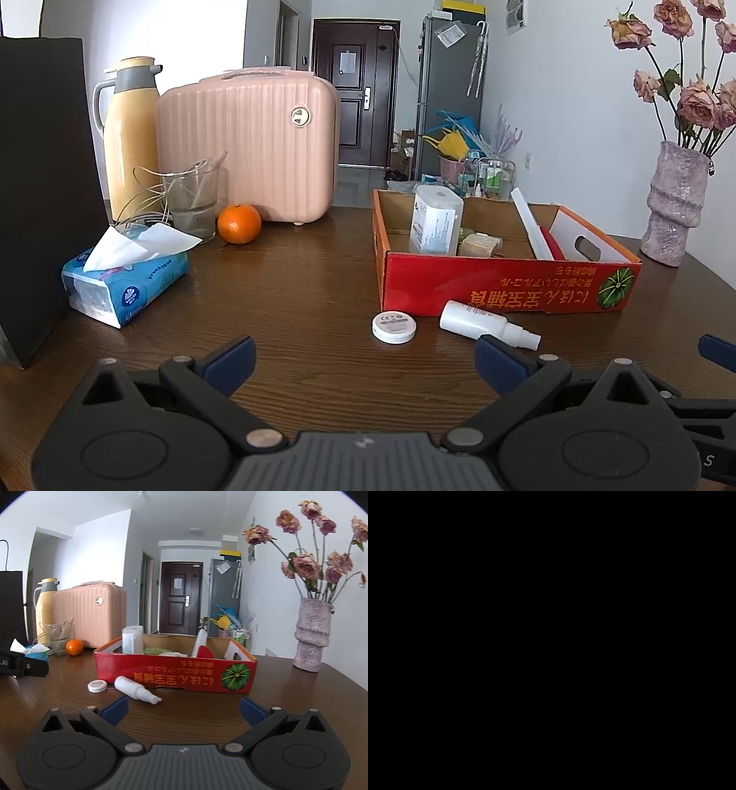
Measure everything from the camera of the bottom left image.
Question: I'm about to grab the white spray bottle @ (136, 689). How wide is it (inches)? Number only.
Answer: 1.1

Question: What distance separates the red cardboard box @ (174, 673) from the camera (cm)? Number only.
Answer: 32.3

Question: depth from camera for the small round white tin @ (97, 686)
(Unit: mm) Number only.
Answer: 306

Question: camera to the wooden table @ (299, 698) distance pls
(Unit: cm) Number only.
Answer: 30.9

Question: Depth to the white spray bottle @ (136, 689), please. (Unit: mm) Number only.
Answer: 283

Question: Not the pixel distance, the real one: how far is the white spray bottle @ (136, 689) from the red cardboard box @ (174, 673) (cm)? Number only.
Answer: 8.1

